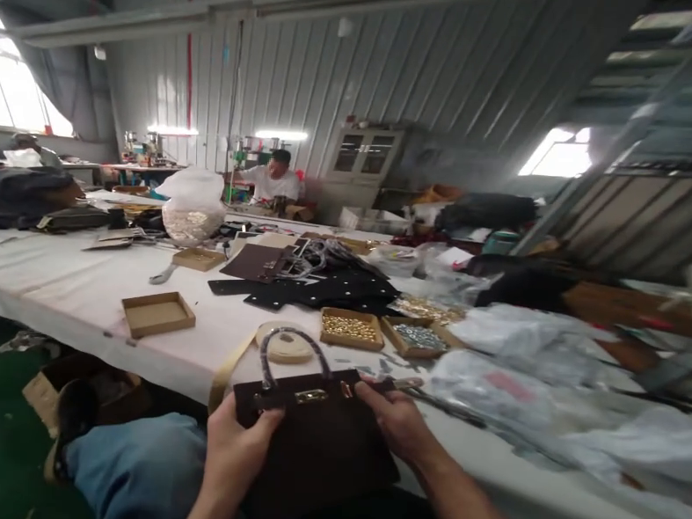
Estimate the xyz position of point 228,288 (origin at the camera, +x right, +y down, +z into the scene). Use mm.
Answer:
(-346, 116, 784)

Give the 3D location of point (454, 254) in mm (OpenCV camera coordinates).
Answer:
(389, -17, 1364)

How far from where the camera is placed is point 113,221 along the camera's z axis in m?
1.06

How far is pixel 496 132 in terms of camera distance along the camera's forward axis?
455.2cm

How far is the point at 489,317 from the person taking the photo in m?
0.85

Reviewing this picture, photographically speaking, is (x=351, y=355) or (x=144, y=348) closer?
(x=144, y=348)

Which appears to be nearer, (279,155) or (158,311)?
(158,311)

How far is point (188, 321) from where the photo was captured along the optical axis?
55.3cm

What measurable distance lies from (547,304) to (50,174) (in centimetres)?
211.6

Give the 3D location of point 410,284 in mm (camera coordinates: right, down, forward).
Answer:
(206, 123, 1147)

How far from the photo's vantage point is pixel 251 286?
0.82m

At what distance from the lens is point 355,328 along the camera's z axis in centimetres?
74.9

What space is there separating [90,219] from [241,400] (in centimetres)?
131.3

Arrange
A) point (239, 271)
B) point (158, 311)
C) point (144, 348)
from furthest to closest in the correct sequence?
point (239, 271)
point (158, 311)
point (144, 348)

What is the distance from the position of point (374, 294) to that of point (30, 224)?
153.2cm

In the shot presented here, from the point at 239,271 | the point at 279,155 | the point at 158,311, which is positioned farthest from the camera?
the point at 279,155

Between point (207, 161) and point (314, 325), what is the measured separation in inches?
208.47

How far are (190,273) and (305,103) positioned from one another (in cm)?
436.5

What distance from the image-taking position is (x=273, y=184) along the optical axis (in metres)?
2.28

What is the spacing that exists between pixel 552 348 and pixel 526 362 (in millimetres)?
101

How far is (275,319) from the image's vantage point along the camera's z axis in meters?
0.67

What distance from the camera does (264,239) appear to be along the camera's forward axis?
1069 millimetres
